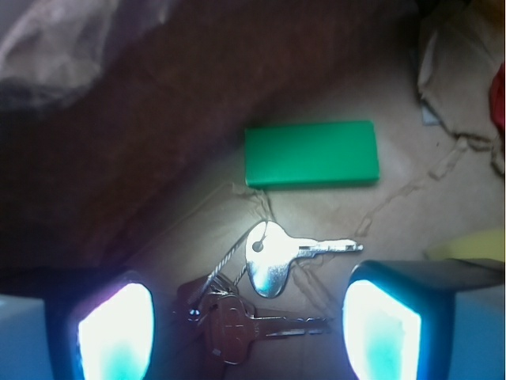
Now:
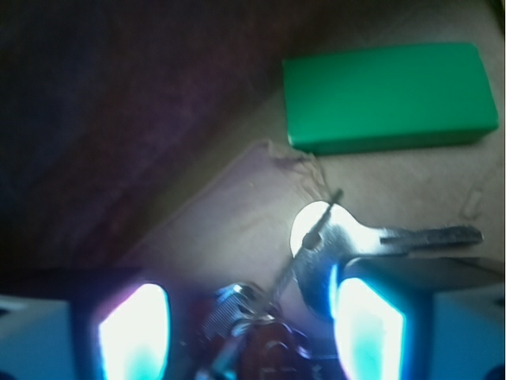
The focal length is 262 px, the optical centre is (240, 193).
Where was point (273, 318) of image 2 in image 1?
[232, 294]
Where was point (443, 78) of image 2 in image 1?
[345, 145]
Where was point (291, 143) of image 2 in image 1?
[247, 184]
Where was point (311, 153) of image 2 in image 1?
[261, 190]
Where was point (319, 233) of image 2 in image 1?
[263, 241]
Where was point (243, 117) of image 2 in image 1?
[219, 162]
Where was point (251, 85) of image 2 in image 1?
[226, 141]
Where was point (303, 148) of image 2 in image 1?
[256, 187]
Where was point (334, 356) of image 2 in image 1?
[269, 318]
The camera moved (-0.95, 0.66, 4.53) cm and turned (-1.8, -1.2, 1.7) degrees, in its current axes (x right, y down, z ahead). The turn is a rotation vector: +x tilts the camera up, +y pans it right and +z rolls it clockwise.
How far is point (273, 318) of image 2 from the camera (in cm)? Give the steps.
In image 1: (232, 294)
Lens distortion: small
With the camera's turn undone = (232, 294) rotated by (1.8, 1.2, -1.7) degrees = (240, 285)
Disparity in x = 240 − 273 = -33 px
Pixels from centre = 240 − 240 = 0 px
Depth = (focal length × move right − pixels from centre × move ahead) ÷ disparity = (262 × (-0.95) − 0 × 4.53) ÷ (-33) = (-248.9 − 0) ÷ (-33) = -248.9 ÷ (-33) = 7.5 cm
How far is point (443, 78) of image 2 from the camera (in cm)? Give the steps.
In image 1: (345, 145)
Lens distortion: too large to triangulate
Depth ≈ 7.0 cm
